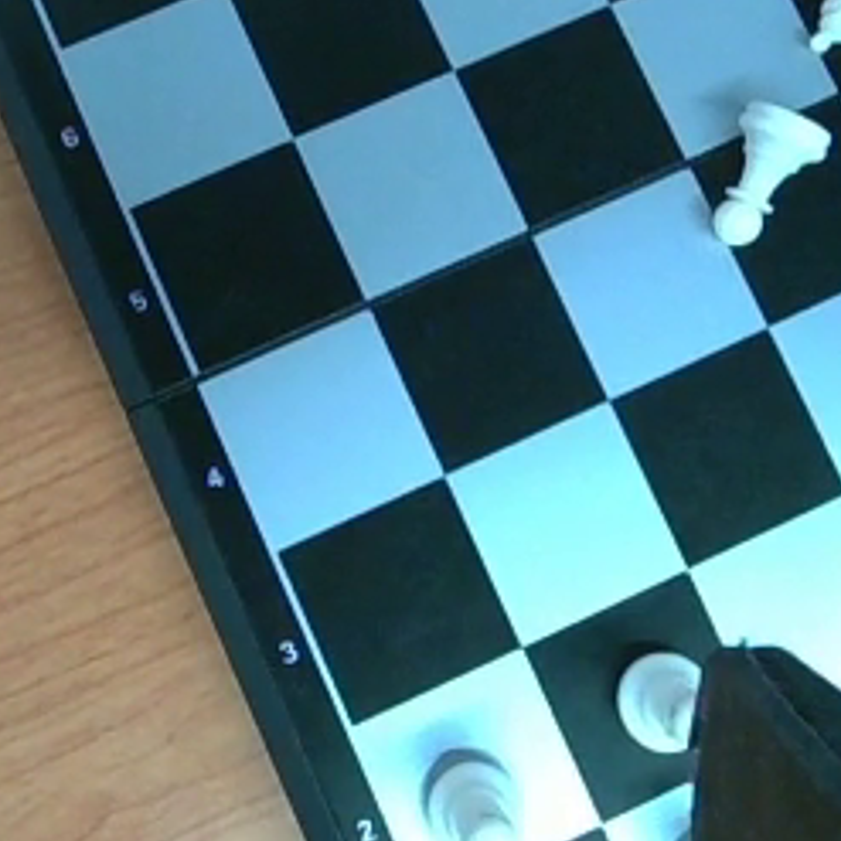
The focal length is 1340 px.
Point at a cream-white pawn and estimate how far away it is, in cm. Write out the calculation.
Position in the image: (784, 141)
Edge pixels: (755, 240), (791, 109)
Size in the image = √((791 - 755)² + (240 - 109)²) = 136 px
Actual size ≈ 2.3 cm
Distance = focal length · actual size / size in the image = 1340 · 2.3 / 136 = 22.7 cm
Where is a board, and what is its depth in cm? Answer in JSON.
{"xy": [383, 154], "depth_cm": 23.7}
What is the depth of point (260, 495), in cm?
22.8
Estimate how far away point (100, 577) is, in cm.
24.0
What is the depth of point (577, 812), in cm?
22.1
